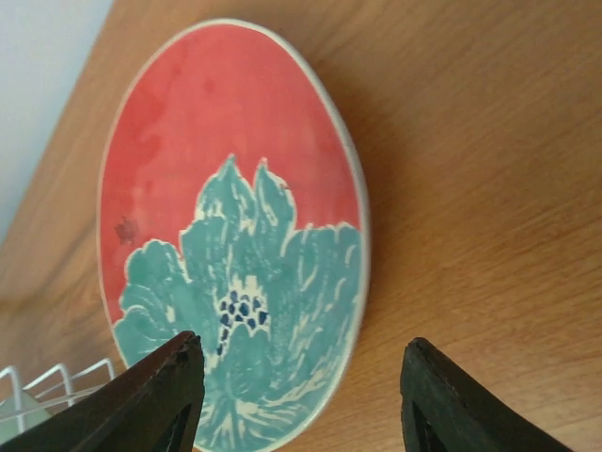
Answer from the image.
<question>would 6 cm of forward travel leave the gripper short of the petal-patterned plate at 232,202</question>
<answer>Yes</answer>
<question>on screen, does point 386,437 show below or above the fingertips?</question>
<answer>Below</answer>
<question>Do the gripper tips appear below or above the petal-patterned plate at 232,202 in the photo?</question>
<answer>Below</answer>
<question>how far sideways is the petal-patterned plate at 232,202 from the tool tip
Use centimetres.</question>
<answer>left: 3.8</answer>
